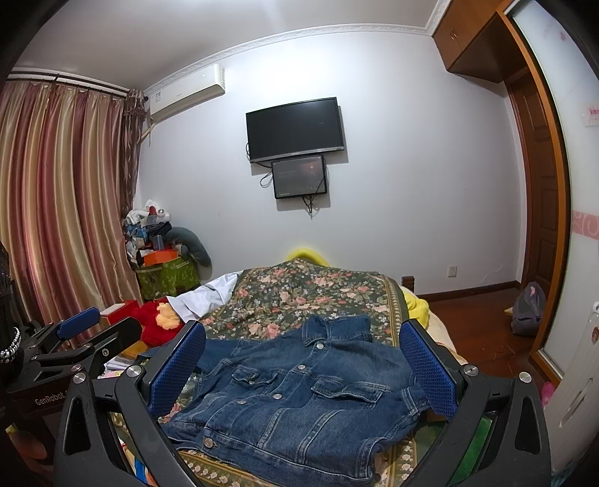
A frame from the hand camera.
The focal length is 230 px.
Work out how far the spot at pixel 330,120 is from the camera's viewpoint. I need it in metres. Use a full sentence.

The spot at pixel 330,120 lies at roughly 1.52 metres from the camera.

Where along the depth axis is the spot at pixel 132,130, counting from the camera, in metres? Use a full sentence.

Looking through the camera, the spot at pixel 132,130 is about 1.66 metres away.

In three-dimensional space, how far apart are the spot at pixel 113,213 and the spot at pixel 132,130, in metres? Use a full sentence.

A straight line from the spot at pixel 113,213 to the spot at pixel 132,130 would be 0.93 metres long.

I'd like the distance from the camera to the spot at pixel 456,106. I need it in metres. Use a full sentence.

Seen from the camera, the spot at pixel 456,106 lies at a depth of 1.34 metres.

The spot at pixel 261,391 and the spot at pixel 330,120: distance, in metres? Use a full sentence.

The actual distance between the spot at pixel 261,391 and the spot at pixel 330,120 is close to 1.72 metres.

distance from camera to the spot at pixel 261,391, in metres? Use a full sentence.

The depth of the spot at pixel 261,391 is 0.42 metres.

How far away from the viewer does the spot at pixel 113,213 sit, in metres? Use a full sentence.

Looking through the camera, the spot at pixel 113,213 is about 1.55 metres away.

